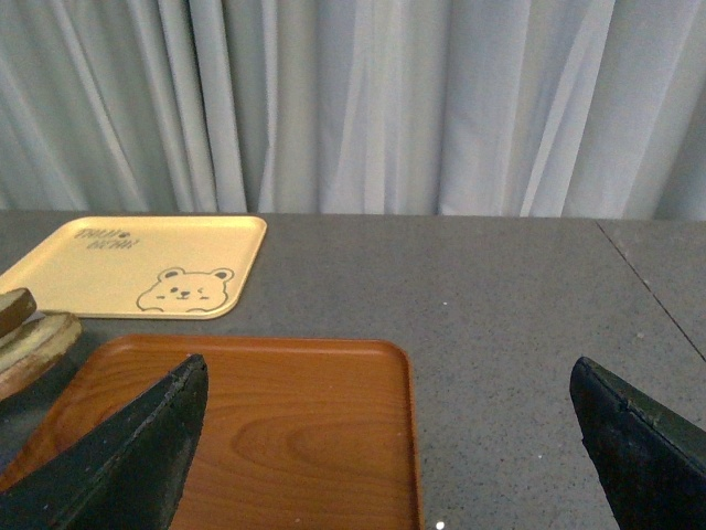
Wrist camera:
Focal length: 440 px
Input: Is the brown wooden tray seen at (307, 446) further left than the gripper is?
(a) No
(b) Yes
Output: (b)
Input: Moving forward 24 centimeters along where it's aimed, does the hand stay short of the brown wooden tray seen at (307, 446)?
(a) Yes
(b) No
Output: (b)
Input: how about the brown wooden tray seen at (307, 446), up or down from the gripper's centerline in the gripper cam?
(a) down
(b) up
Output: (a)
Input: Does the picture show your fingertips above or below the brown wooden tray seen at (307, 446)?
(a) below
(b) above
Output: (b)
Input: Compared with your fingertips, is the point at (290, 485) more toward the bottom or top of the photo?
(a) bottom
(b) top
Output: (a)
